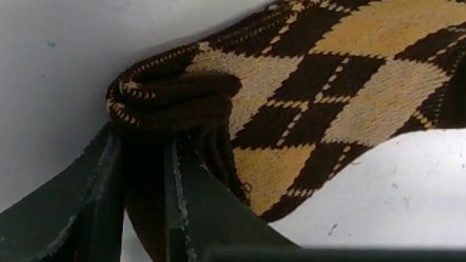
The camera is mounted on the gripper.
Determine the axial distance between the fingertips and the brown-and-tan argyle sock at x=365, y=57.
30 mm
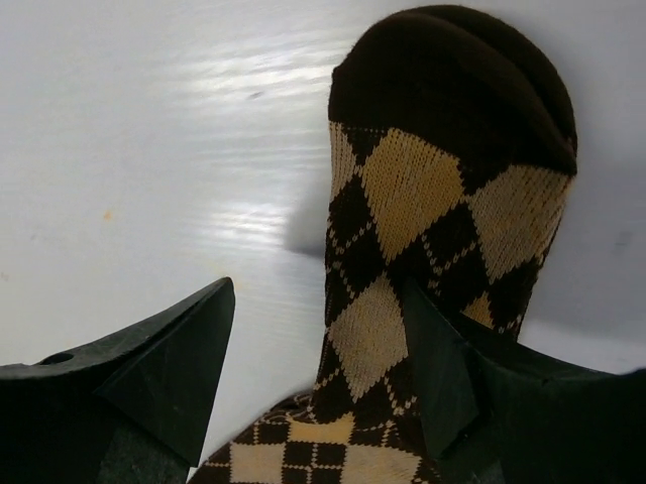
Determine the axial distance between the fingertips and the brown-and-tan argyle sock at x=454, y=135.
19 mm
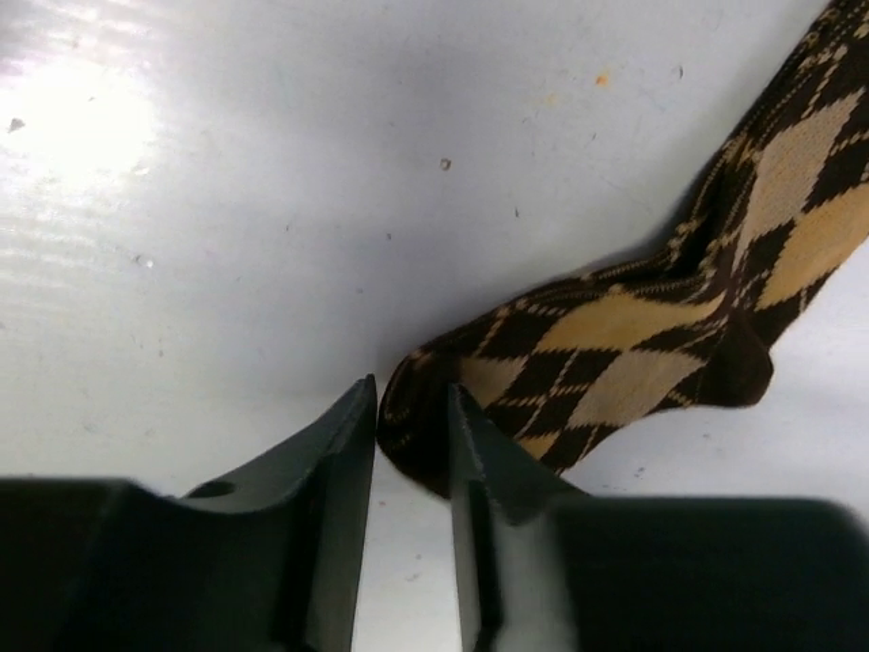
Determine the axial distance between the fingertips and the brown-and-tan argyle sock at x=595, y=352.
20 mm
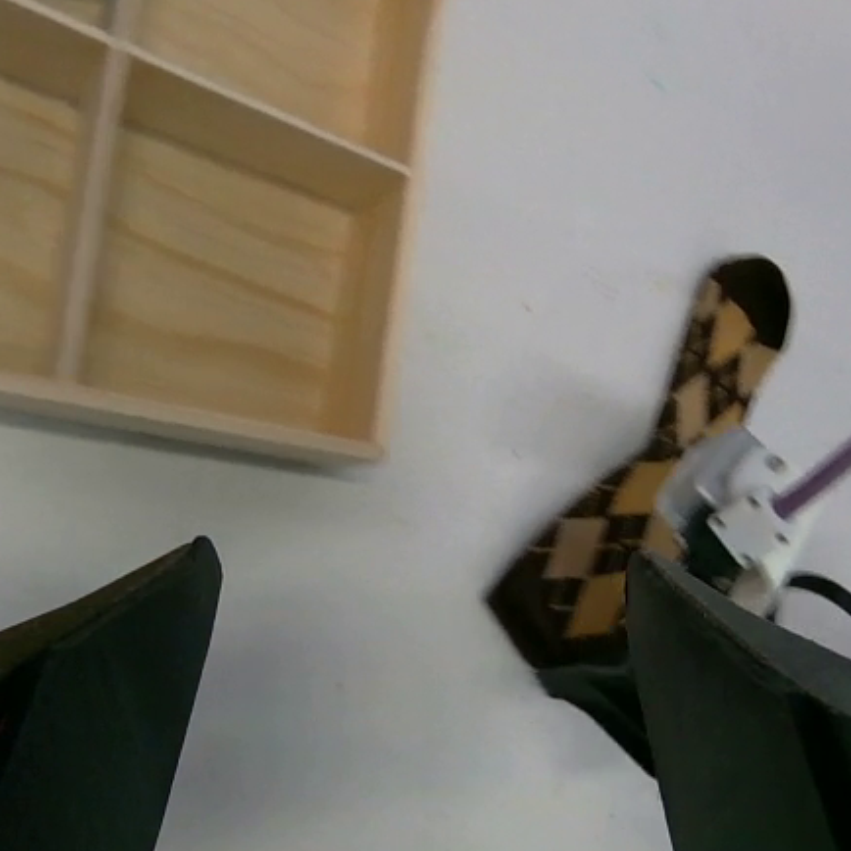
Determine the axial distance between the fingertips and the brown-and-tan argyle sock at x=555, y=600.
116 mm
